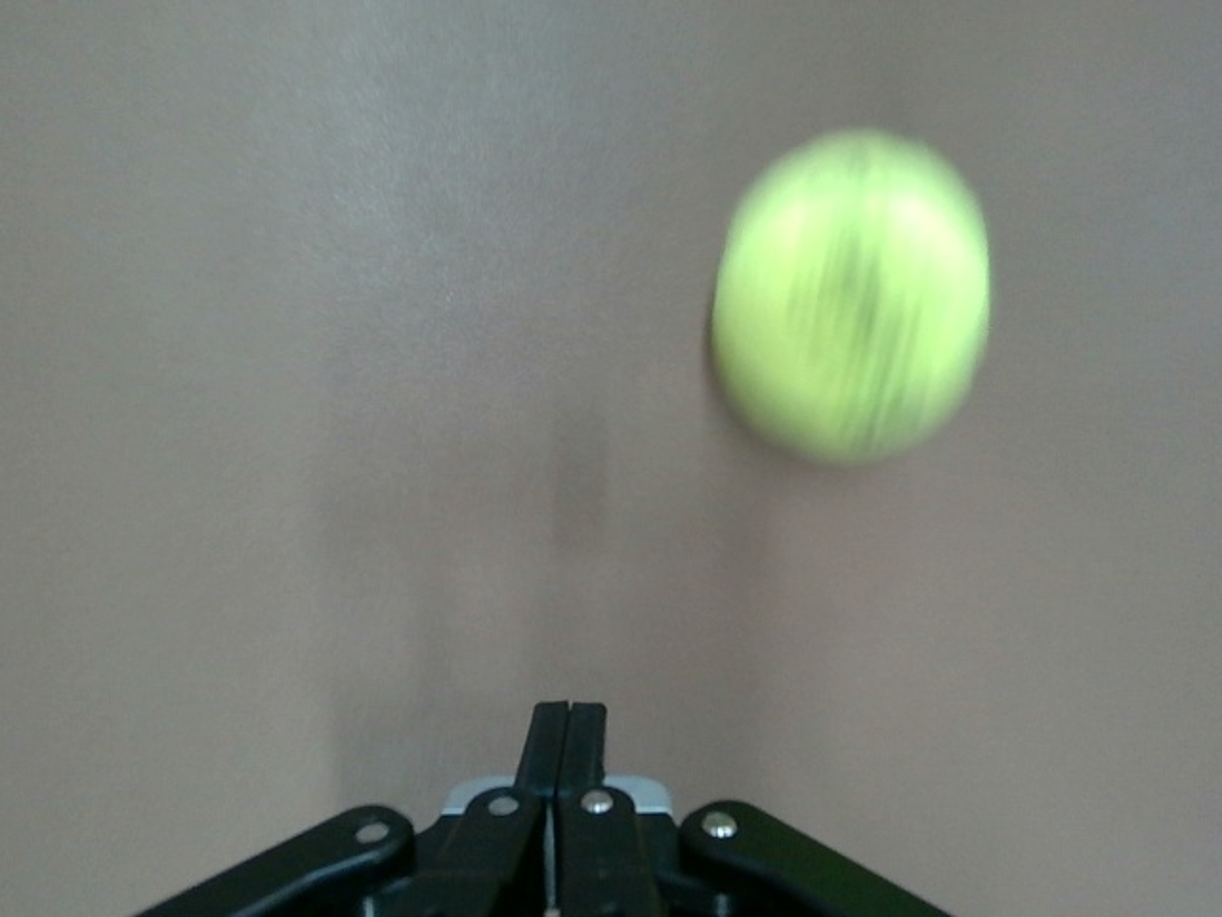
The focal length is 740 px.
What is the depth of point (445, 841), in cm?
11.3
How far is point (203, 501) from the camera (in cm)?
20.5
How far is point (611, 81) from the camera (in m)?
0.21
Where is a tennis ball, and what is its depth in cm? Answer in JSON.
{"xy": [850, 304], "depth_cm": 19.2}
